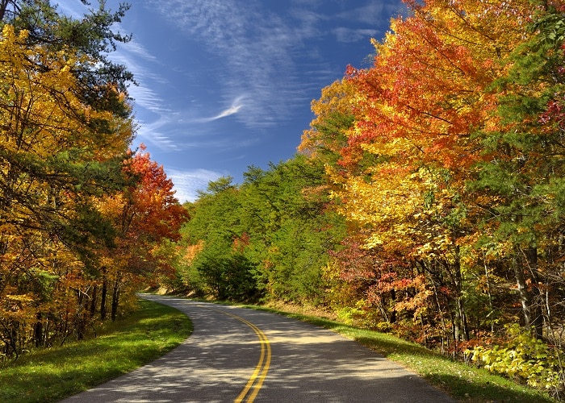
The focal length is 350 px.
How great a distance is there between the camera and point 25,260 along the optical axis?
1145cm

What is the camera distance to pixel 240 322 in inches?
842

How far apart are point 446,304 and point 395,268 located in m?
3.31

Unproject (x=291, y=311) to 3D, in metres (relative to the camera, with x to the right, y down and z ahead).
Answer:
(0.84, 9.92, 31.66)

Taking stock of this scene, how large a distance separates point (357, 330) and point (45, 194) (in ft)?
50.5

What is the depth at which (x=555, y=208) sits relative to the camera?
7.18 meters

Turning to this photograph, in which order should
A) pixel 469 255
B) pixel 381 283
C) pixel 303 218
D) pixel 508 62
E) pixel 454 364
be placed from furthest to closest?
pixel 303 218 > pixel 381 283 > pixel 469 255 > pixel 454 364 > pixel 508 62

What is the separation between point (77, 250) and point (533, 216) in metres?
10.6

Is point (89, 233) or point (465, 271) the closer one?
point (89, 233)

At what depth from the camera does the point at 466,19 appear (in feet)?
30.7

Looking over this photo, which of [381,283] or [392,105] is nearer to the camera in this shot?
[392,105]

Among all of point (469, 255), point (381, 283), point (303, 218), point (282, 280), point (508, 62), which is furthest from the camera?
point (282, 280)

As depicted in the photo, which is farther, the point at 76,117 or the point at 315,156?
the point at 315,156

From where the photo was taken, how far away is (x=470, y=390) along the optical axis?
7.47m

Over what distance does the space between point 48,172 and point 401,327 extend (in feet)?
59.0

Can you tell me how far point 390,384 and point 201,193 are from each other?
6954 cm

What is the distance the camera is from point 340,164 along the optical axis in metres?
21.2

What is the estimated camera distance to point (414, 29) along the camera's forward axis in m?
8.98

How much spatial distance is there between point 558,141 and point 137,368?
12.8m

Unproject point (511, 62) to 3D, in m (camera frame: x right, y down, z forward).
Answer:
(5.64, -3.43, 8.66)

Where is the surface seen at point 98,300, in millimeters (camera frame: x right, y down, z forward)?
(-14277, 7654, 27203)

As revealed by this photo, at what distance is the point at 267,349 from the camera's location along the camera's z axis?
1281cm

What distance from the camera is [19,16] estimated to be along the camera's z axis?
10.3 metres
